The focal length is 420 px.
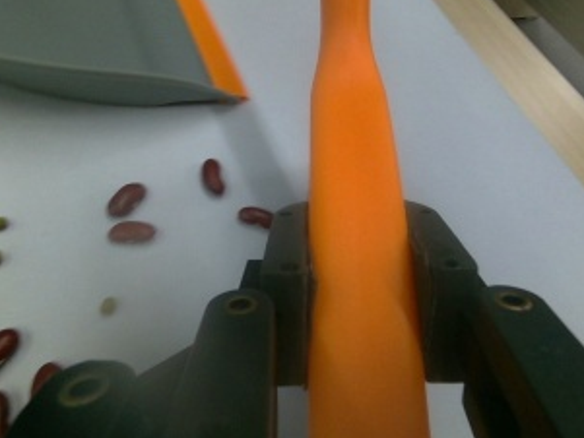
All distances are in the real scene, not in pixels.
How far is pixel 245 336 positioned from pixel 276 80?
0.172 meters

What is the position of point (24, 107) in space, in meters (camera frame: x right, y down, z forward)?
(-0.107, -0.045, 0.173)

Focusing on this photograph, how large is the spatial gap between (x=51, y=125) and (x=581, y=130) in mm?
308

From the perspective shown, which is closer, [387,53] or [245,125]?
[245,125]

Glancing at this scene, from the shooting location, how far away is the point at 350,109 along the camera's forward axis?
0.310ft

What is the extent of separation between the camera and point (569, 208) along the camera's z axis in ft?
0.662

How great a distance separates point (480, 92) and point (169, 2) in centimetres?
17.8

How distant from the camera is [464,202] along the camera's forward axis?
0.191m

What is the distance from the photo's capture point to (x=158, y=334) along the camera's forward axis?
0.136m

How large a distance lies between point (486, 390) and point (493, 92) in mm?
224

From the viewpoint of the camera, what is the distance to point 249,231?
0.533 ft

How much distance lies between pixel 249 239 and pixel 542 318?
113 millimetres

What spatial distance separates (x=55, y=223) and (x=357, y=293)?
0.118 metres

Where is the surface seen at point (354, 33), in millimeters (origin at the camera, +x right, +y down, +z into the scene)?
(15, -45, 101)

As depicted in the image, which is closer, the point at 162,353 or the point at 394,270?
the point at 394,270

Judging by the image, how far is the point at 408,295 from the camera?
81 millimetres

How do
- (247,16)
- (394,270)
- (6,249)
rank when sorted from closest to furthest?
(394,270) → (6,249) → (247,16)

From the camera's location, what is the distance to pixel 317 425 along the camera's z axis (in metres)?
0.074

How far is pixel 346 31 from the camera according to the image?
10.1cm

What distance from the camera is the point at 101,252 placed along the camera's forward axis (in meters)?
0.147

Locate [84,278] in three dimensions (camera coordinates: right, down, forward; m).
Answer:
(-0.068, 0.019, 0.142)

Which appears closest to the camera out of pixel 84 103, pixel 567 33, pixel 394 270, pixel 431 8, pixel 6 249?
pixel 394 270
